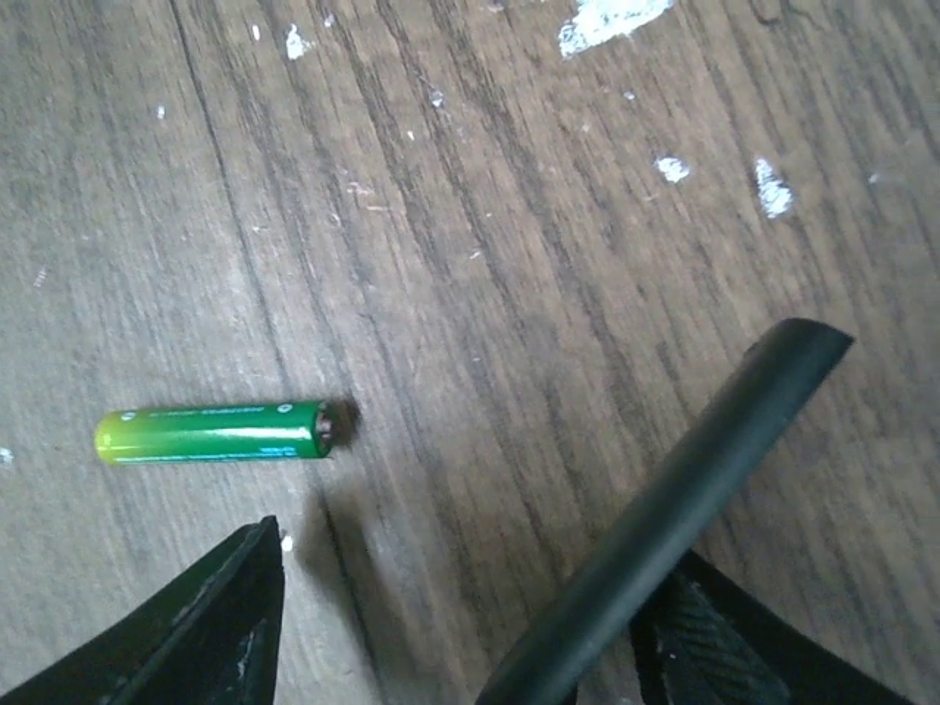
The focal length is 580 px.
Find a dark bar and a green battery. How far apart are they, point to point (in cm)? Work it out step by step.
Dark bar: at (710, 463), depth: about 7.2 cm
Green battery: at (291, 429), depth: about 9.8 cm
Offset in the image plane: about 6.1 cm
Depth offset = 9.8 - 7.2 = 2.6 cm
Distance = sqrt(offset in the image plane^2 + depth offset^2) = sqrt(6.1^2 + 2.6^2) = 6.6 cm
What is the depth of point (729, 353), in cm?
9.6
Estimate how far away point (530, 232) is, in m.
0.102
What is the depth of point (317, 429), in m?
0.098
